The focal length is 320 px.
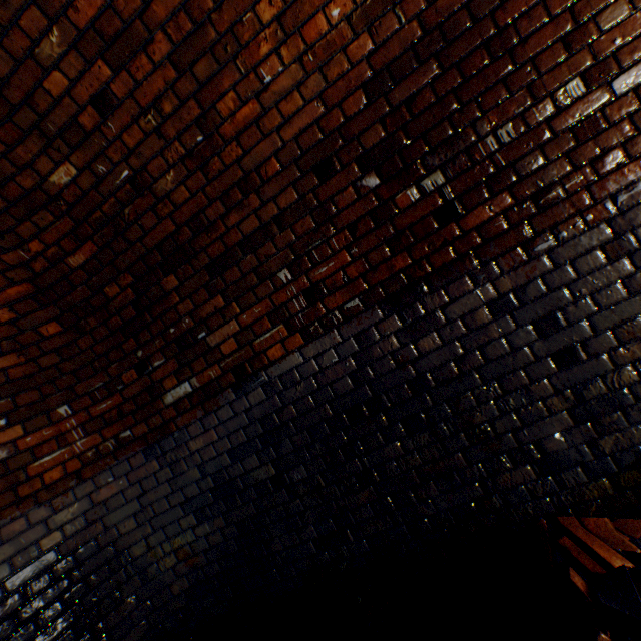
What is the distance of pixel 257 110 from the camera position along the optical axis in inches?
67.8

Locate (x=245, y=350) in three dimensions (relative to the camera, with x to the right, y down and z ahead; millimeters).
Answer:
(-482, 191, 2072)

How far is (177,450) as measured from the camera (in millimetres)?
2295

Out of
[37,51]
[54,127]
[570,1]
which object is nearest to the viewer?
[570,1]

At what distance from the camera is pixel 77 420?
232cm

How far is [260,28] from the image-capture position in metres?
1.57

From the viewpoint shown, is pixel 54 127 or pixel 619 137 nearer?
pixel 619 137

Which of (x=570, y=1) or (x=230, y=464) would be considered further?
(x=230, y=464)

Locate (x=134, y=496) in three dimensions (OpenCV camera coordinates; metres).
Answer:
(-1.35, 1.28, 2.33)

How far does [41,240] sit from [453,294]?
2560 millimetres

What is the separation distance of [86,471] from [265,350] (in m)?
1.62

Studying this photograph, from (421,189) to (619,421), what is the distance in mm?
1503

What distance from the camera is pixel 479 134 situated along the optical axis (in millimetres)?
1598

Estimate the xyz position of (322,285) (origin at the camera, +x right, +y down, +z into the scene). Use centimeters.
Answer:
(1, -20, 190)

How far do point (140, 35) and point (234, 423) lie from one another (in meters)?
2.18

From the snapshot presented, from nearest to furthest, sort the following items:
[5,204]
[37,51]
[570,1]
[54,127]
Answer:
1. [570,1]
2. [37,51]
3. [54,127]
4. [5,204]

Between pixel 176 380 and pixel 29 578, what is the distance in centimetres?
140

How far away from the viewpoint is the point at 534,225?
159 cm

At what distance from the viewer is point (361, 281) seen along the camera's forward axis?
1.84 metres

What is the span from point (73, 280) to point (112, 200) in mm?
661

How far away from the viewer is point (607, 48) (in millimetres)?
1435

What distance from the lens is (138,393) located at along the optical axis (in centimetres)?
232

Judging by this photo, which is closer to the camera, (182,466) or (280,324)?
(280,324)
